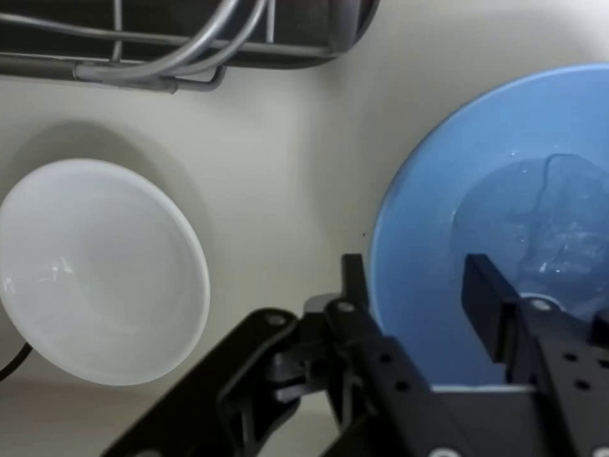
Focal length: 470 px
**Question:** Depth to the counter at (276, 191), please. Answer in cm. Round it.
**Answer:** Around 27 centimetres.

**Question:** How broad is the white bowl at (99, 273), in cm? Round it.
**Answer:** Around 14 centimetres.

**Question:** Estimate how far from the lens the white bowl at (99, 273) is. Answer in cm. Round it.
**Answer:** Around 30 centimetres.

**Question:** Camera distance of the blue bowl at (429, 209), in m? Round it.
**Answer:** Around 0.22 metres.

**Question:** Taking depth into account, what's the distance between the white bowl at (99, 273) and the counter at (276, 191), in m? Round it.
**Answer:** Around 0.13 metres.

